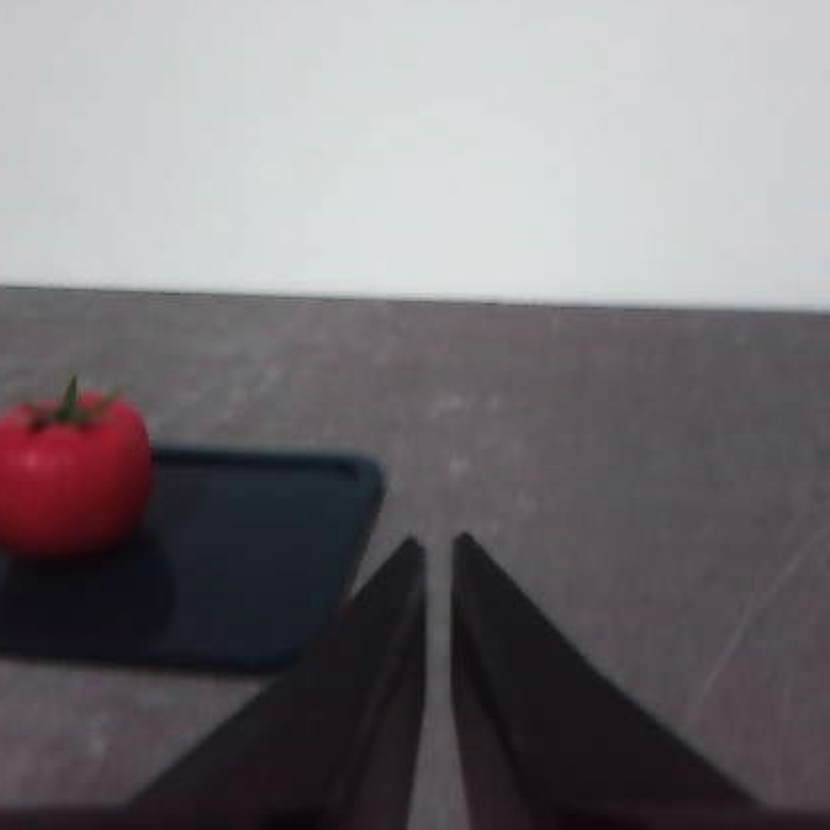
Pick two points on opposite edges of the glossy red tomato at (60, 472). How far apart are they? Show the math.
Physical size ≈ 7.5 cm
Opposite edges: (28, 402), (96, 549)
Size in pixels = √((96 − 28)² + (549 − 402)²) = 162 px
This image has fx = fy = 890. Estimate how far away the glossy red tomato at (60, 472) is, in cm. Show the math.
Distance from the camera = focal length × physical size ÷ size in pixels = 890 × 7.5 ÷ 162 = 41.2 cm
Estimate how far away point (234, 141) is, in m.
0.715
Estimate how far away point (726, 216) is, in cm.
69.0
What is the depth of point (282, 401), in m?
0.567
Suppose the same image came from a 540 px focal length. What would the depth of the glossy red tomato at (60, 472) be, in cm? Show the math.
Distance from the camera = focal length × physical size ÷ size in pixels = 540 × 7.5 ÷ 162 = 25.0 cm
